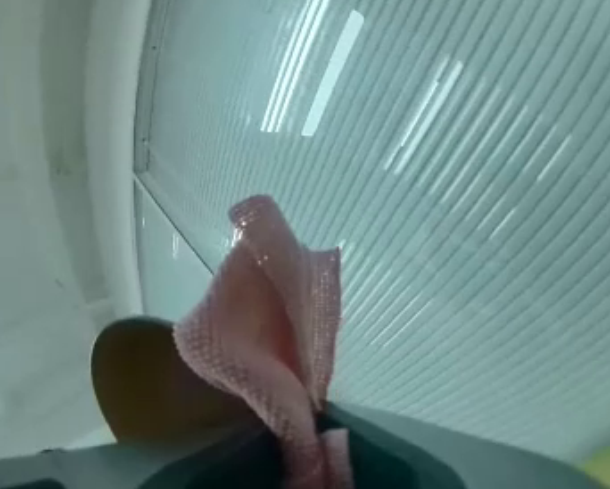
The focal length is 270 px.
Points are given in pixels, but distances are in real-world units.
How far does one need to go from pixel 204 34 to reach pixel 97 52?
125.8cm

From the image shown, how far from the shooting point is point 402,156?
38.8cm

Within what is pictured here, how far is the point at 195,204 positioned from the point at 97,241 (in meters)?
2.17

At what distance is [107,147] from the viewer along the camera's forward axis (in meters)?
1.30

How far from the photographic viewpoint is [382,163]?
1.352 ft

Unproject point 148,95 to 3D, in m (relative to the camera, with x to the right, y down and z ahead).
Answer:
(-0.601, -0.589, 0.905)

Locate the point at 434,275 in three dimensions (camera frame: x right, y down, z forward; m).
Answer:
(0.204, 0.047, 0.398)

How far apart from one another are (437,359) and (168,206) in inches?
39.16

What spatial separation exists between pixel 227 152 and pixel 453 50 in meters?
0.53

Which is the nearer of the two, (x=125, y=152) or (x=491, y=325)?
(x=491, y=325)

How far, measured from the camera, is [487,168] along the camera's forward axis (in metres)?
0.31

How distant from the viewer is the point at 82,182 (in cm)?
187.4

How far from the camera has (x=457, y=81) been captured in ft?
1.01

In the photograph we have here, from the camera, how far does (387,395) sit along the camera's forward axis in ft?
1.69

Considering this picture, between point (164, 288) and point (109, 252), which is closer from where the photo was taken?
point (164, 288)

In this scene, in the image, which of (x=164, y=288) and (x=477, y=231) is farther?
(x=164, y=288)

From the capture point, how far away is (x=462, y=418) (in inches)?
16.06
